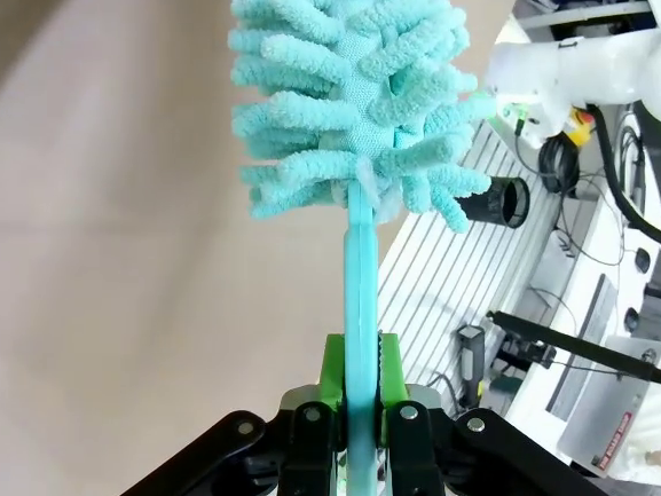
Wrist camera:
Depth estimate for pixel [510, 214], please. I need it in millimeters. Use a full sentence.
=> Pixel [510, 214] has a depth from the camera of 628 millimeters.
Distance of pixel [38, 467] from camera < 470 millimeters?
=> Yes.
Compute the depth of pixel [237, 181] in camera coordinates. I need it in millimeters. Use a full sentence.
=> Judging by eye, pixel [237, 181] is 339 millimeters from the camera.
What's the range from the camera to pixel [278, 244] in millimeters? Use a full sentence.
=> In camera coordinates, pixel [278, 244] has a depth of 371 millimeters.
